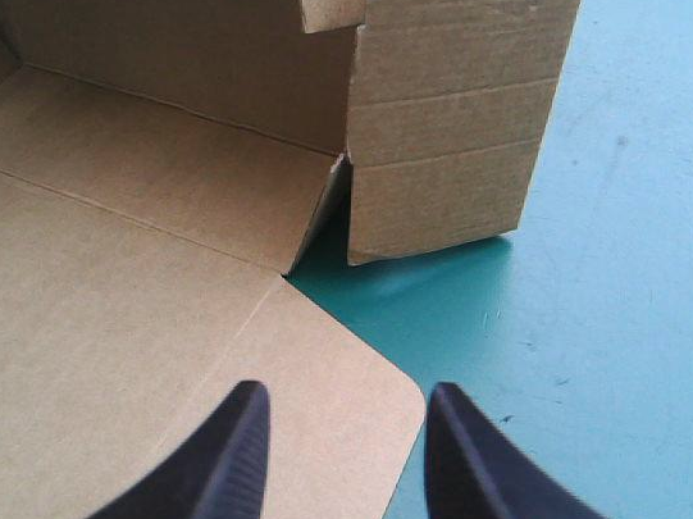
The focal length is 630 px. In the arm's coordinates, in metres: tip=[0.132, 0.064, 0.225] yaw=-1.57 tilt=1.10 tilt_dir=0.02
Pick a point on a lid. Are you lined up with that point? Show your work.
Lid: pixel (99, 354)
Going straight down, the gripper lands: below the picture
Error right in the picture: about -0.120 m
Error up in the picture: about 0.110 m
Picture right, in the arm's axes = (cos(yaw), sin(yaw)) = (cos(-1.57), sin(-1.57)) = (0.001, -1.000)
Picture up, in the arm's axes = (-sin(yaw), cos(yaw)) = (1.000, 0.001)
Move = error right * picture right + error up * picture up = -0.120 * (0.001, -1.000) + 0.110 * (1.000, 0.001) = (0.110, 0.120) m
Goal = tip + move = (0.132, 0.064) + (0.110, 0.120) = (0.242, 0.184) m
Length of the move = sqrt(0.110^2 + 0.120^2) = 0.163 m
Lined up (within 0.02 m)? 0.163 >= 0.02, so no
